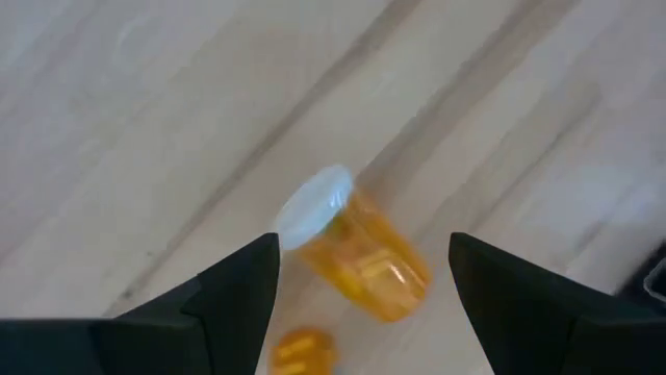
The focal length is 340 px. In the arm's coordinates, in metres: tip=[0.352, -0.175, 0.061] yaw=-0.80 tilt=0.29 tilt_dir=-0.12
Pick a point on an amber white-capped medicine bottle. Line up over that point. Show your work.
Amber white-capped medicine bottle: at (334, 228)
Going straight down, the gripper lands at: (346, 227)
Error right in the picture ≈ -0.005 m
Error up in the picture ≈ -0.001 m
Picture right, in the arm's axes = (cos(yaw), sin(yaw)) = (cos(-0.80), sin(-0.80)) = (0.697, -0.717)
Picture up, in the arm's axes = (-sin(yaw), cos(yaw)) = (0.717, 0.697)
Move = error right × picture right + error up × picture up = -0.005 × (0.697, -0.717) + (-0.001) × (0.717, 0.697) = (-0.004, 0.003) m
Goal = tip + move = (0.352, -0.175) + (-0.004, 0.003) = (0.348, -0.172) m
Distance to move = √((-0.004)² + 0.003²) = 0.005 m
Lined up already (within 0.02 m)? 0.005 < 0.02, so yes
